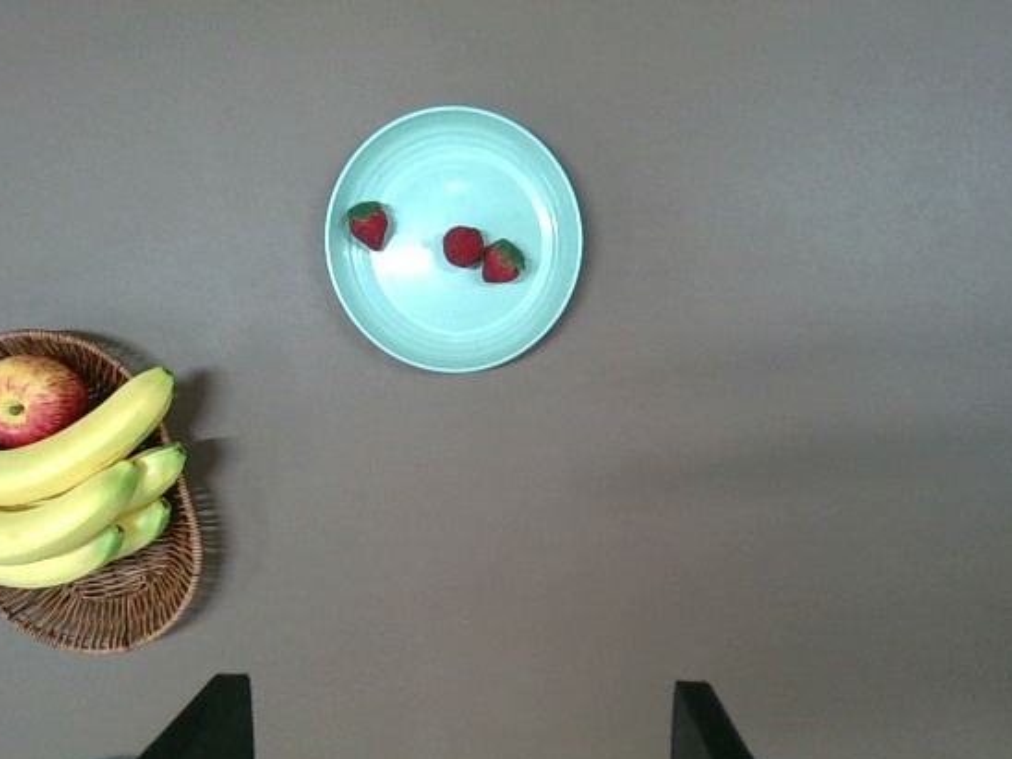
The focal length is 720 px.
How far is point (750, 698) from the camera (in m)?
0.65
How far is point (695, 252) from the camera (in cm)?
57.5
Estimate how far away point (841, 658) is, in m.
0.64
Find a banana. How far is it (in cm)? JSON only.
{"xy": [32, 471], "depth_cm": 52.4}
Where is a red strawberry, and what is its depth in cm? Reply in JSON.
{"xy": [368, 216], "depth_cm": 54.4}
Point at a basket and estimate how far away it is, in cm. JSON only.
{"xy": [130, 601], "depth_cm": 62.7}
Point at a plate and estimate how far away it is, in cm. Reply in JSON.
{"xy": [447, 167], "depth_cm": 56.0}
